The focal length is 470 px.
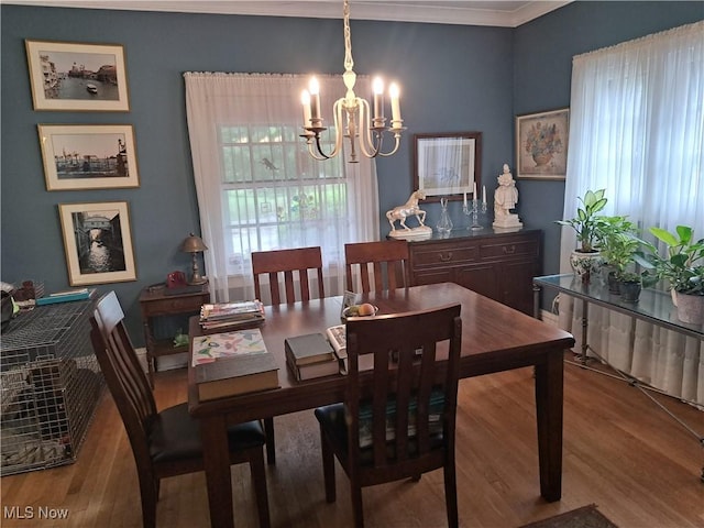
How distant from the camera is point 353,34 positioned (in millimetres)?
3664

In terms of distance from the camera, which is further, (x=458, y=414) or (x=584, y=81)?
(x=584, y=81)

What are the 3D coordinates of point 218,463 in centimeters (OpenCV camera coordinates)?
(-44, 65, 154)

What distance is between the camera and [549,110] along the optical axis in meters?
3.75

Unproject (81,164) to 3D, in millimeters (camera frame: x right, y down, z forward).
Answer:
(-1869, -689, 3252)

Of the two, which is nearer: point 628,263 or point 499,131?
point 628,263

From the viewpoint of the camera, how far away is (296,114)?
11.6ft

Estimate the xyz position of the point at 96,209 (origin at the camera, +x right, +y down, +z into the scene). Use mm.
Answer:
(-1812, -386, 3330)

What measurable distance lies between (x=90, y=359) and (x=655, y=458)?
135 inches

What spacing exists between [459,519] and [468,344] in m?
0.75

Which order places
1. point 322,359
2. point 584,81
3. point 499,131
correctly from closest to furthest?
point 322,359 → point 584,81 → point 499,131

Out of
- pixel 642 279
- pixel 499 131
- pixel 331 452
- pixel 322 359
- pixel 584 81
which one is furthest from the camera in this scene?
pixel 499 131

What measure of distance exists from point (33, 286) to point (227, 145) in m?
1.57

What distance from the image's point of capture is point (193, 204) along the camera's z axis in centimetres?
353

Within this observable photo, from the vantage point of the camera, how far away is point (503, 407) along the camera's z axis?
279 cm

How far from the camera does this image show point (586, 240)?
9.80ft

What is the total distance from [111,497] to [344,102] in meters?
2.06

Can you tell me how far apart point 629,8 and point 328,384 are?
3086 millimetres

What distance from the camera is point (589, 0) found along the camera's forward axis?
129 inches

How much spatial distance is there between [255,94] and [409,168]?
4.55 feet

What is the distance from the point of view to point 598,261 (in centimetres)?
286

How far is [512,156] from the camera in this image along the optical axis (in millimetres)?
4238

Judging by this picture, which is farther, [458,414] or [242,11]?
[242,11]
